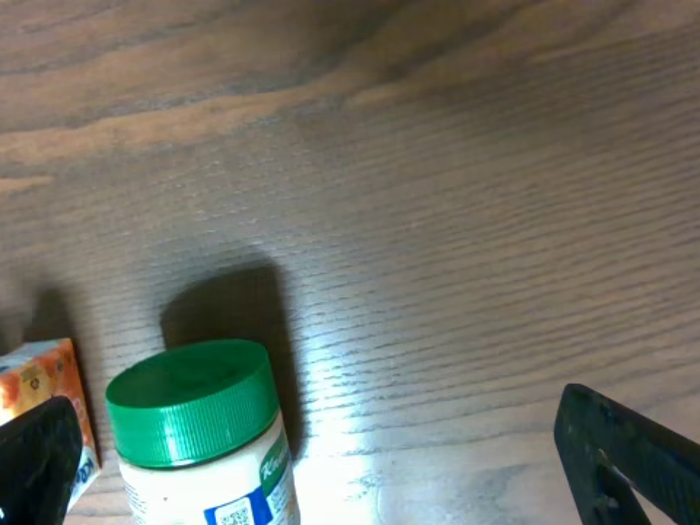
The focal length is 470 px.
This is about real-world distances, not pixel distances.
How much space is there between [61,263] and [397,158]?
162mm

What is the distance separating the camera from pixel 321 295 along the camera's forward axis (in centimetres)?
21.5

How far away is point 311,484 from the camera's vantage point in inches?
9.19

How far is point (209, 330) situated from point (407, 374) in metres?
0.095

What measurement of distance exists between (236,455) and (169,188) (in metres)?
0.117

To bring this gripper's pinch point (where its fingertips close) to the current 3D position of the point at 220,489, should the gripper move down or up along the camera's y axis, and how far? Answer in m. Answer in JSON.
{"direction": "down", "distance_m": 0.045}

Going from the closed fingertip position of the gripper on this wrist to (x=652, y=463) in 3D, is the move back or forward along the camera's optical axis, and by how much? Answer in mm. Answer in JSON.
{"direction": "back", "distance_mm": 21}

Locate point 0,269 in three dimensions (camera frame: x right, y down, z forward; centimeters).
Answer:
(-16.7, 0.3, 21.1)

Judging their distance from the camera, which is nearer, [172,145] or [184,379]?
[184,379]

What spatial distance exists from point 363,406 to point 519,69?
0.162 meters

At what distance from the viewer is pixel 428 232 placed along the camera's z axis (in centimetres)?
21.1

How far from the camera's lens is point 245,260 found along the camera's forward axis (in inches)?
8.34

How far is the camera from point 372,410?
0.742 ft

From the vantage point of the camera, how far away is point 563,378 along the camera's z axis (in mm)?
225

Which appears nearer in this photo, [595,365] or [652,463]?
[652,463]

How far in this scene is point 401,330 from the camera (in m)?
0.219

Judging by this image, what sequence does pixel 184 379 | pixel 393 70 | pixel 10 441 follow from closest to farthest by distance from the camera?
pixel 10 441, pixel 184 379, pixel 393 70

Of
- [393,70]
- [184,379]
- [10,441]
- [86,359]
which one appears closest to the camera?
[10,441]

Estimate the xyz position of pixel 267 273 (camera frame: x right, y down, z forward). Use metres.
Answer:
(-0.038, 0.005, 0.213)

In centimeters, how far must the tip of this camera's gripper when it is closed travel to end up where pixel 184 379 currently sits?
9.7

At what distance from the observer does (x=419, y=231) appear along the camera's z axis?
211 millimetres

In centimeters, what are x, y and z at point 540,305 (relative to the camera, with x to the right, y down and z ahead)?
(8.4, 1.9, 21.8)

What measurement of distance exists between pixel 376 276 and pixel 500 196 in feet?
0.207

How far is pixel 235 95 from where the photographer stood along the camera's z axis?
0.198 meters

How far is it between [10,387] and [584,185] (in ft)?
0.816

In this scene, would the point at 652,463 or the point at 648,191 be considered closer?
the point at 652,463

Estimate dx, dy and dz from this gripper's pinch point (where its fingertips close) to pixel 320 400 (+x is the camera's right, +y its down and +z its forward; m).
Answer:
(-0.006, 0.031, 0.130)
